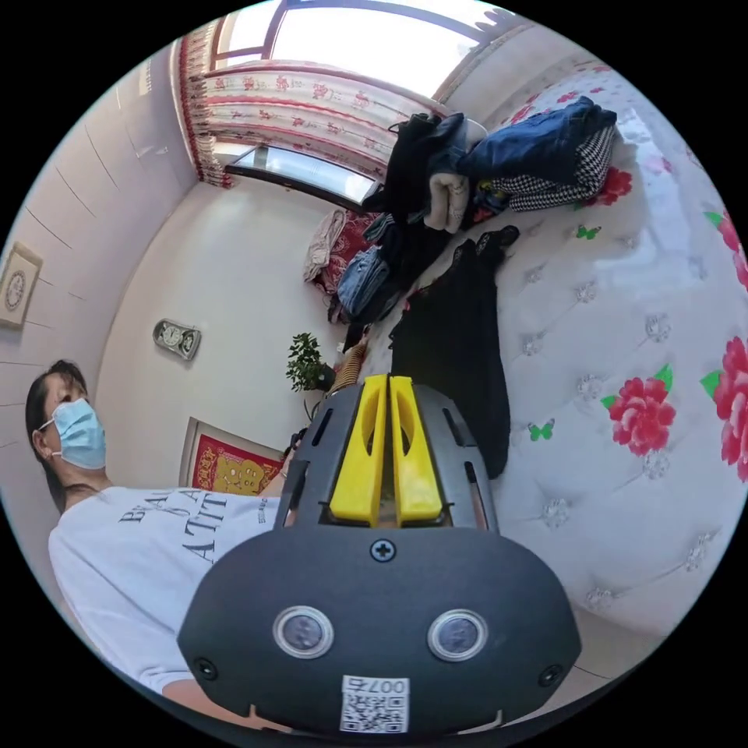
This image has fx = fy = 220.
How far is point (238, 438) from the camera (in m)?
1.989
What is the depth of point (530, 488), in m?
0.232
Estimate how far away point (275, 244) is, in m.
1.845
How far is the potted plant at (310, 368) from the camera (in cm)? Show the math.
Physical size: about 42.0 cm
Edges: (310, 389), (311, 335)
Size in the image = sqrt((311 - 310)^2 + (389 - 335)^2) = 54 px
Depth = focal length * physical size / size in the image = 220 * 42.0 / 54 = 171.1 cm
